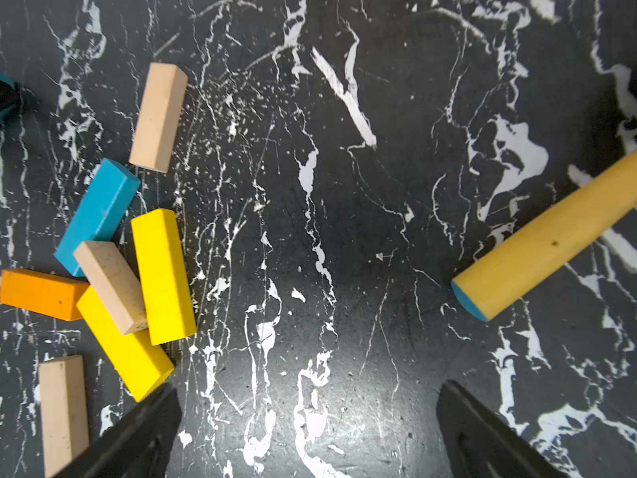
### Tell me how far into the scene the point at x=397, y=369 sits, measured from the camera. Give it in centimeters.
Around 16.7 cm.

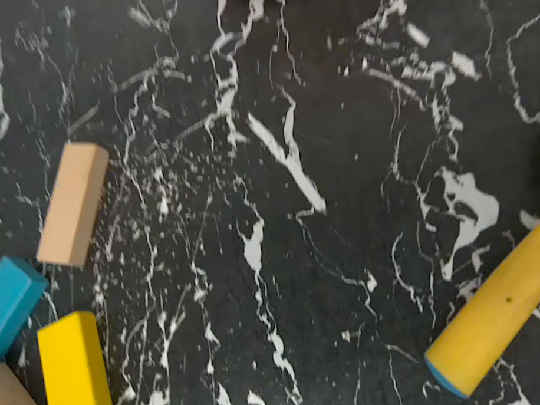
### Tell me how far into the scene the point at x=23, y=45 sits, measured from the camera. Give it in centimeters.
Around 35.4 cm.

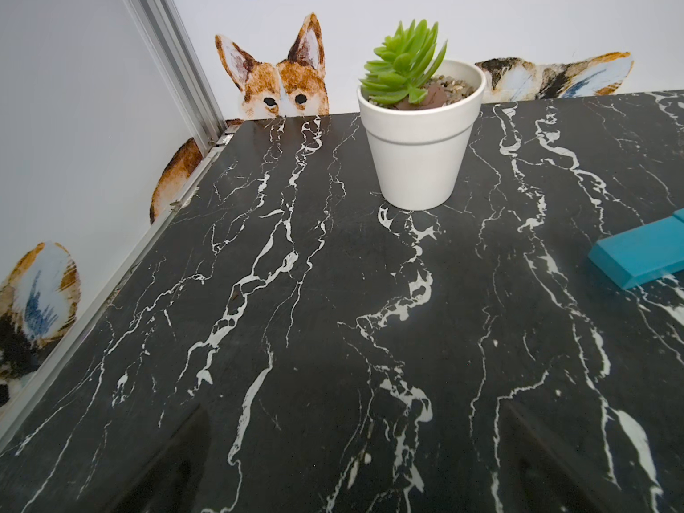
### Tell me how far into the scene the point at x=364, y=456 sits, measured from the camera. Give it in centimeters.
Around 15.5 cm.

